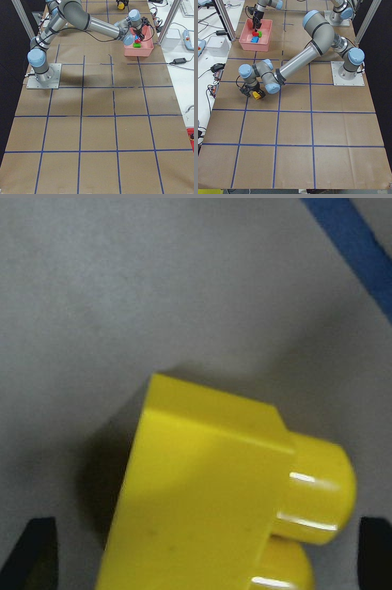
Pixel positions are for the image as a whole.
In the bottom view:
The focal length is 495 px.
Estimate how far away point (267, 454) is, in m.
0.11
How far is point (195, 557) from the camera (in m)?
0.12
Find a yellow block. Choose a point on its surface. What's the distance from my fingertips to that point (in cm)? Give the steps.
Where the fingertips would meet: pixel (210, 525), depth ≈ 16.0 cm
Yellow block: pixel (211, 504), depth ≈ 11.7 cm
Forward = object depth − fingertip depth = 11.7 − 16.0 = -4.3 cm
Right of the fingertips ≈ -0.3 cm
Down from the fingertips ≈ -2.0 cm
Straight-line distance = √(forward² + right² + down²) = √((-4.3)² + (-0.3)² + (-2.0)²) = 4.8 cm
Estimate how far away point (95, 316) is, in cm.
14.0
